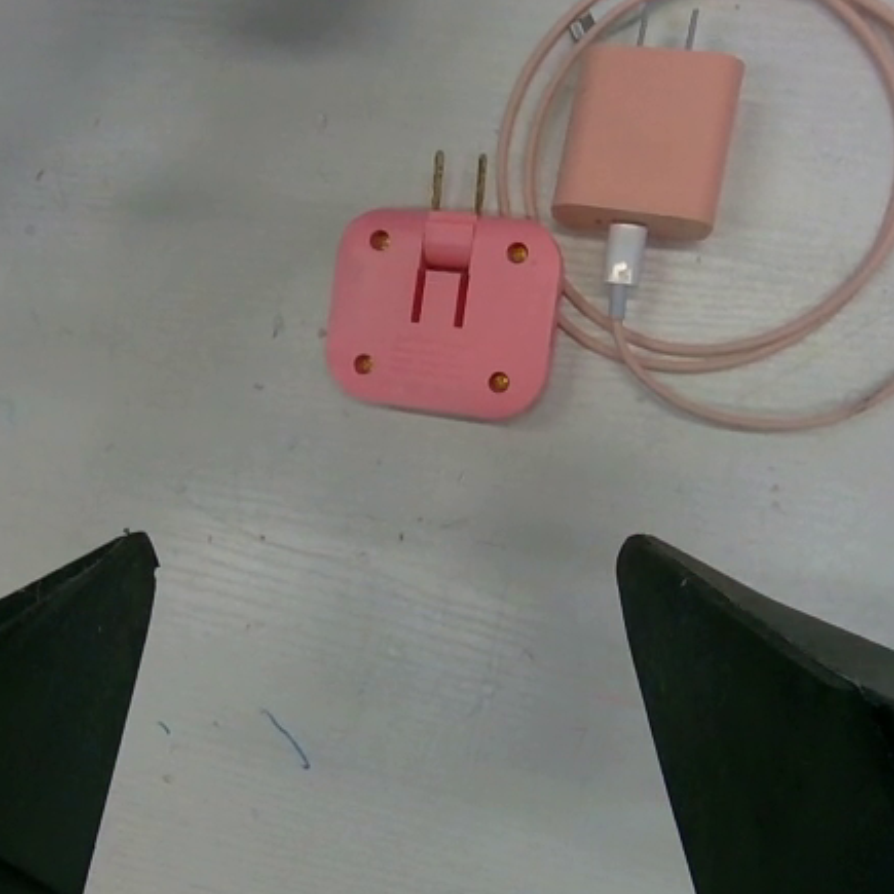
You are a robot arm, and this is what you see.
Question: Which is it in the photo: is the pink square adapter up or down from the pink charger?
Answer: down

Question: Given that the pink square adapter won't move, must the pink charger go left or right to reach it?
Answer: left

